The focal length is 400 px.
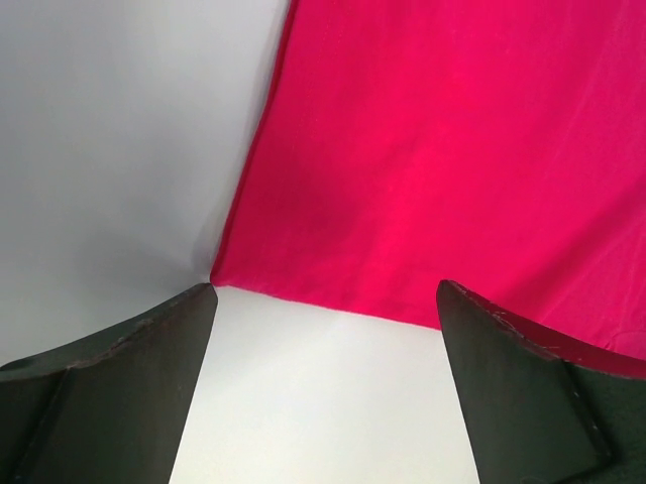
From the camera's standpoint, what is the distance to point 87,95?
11.4 centimetres

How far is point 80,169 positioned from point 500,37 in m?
0.196

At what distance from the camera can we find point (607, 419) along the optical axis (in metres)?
0.059

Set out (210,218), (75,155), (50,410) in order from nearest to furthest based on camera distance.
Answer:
(50,410) < (75,155) < (210,218)

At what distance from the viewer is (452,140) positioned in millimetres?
196

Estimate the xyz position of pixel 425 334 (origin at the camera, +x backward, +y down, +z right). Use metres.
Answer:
(-0.229, 0.054, 0.059)

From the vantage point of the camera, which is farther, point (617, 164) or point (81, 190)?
point (617, 164)

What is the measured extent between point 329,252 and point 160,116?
0.085 meters

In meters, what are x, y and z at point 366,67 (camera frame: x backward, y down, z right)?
(-0.160, -0.072, 0.017)

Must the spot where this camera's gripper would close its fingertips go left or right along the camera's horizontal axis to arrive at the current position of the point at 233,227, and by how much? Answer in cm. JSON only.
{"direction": "left", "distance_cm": 3.2}

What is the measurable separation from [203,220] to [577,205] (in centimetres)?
26.5

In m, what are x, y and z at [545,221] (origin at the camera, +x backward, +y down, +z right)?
(-0.262, -0.014, 0.150)

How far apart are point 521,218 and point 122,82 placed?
22.8 cm

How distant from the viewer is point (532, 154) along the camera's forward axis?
0.769 ft

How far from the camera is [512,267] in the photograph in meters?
0.255

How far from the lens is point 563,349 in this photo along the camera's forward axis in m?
0.080

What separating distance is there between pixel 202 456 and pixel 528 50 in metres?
0.255

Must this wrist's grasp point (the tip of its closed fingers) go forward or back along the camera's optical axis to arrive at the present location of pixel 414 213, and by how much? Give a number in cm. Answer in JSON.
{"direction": "forward", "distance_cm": 4.5}

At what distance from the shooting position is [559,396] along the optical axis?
7.1cm

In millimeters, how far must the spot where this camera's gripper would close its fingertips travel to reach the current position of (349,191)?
46

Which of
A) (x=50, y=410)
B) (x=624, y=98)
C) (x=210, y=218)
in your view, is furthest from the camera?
(x=624, y=98)

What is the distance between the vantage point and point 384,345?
0.212 metres

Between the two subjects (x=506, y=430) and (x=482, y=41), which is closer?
(x=506, y=430)

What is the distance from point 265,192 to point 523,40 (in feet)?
0.530

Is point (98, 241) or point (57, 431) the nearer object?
point (57, 431)

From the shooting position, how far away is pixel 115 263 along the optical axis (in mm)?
130

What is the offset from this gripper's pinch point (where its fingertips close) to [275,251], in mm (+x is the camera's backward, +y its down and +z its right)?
(-8, -14, -18)
